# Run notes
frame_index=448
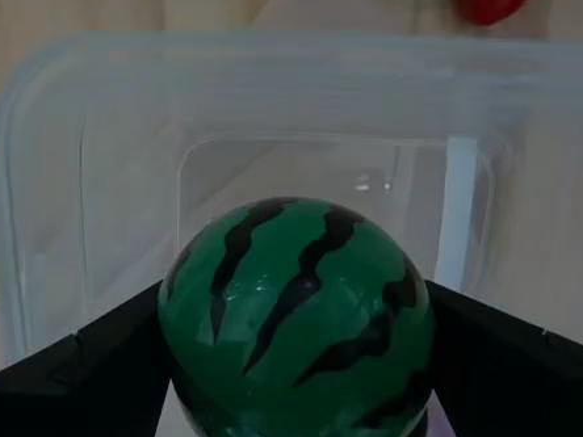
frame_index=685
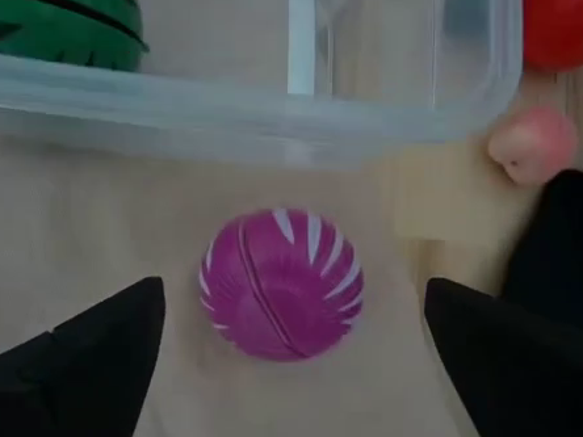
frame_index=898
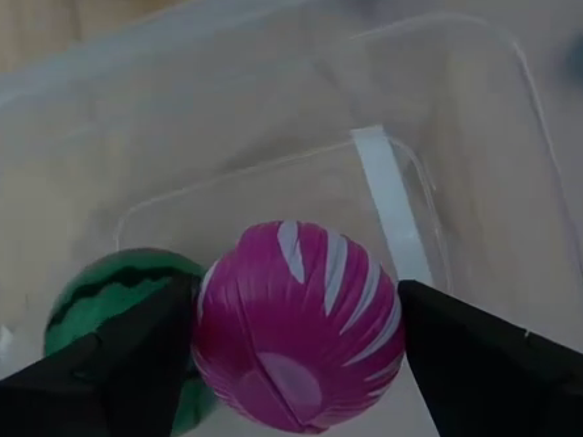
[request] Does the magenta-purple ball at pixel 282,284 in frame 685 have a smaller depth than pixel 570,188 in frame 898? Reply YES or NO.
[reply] YES
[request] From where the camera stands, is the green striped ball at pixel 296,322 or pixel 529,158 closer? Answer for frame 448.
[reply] green striped ball at pixel 296,322
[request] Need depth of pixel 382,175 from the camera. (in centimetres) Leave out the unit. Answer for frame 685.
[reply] 20
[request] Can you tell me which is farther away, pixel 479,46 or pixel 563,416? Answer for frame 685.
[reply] pixel 479,46
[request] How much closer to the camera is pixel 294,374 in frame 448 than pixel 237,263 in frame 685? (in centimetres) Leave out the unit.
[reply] 6
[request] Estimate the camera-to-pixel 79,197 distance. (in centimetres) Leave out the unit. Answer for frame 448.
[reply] 16
